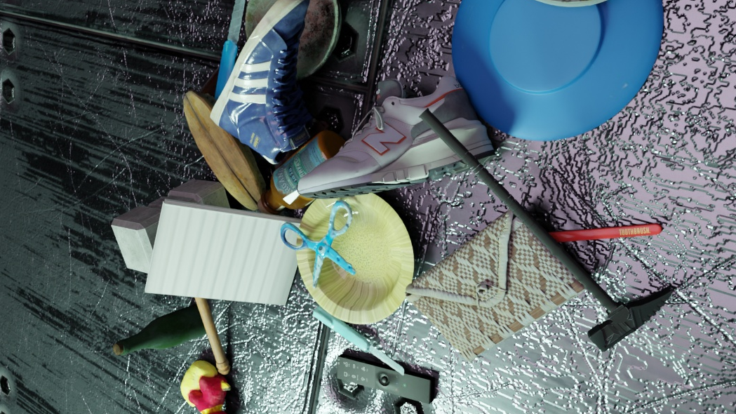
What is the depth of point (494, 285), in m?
0.730
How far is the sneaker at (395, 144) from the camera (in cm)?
77.7
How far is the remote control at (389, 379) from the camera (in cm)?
89.6
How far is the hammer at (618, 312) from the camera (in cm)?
68.0
